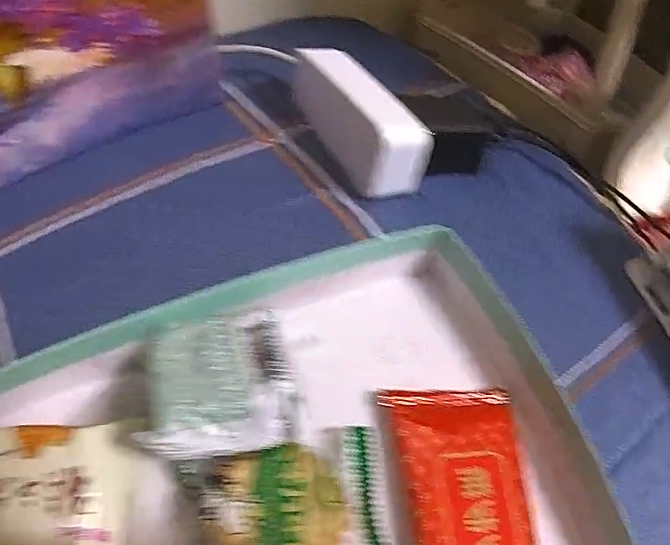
the camera and the surface at (41, 527) less than 2 inches apart? Answer yes or no.
no
the camera and the surface at (47, 155) less than 6 inches apart? Answer yes or no.
no
the camera and the surface at (427, 187) less than 28 inches apart? Answer yes or no.
yes
the camera and the surface at (504, 120) less than 26 inches apart? Answer yes or no.
yes
the camera and the surface at (60, 413) less than 3 inches apart? Answer yes or no.
no
the camera and the surface at (101, 64) less than 20 inches apart? Answer yes or no.
yes
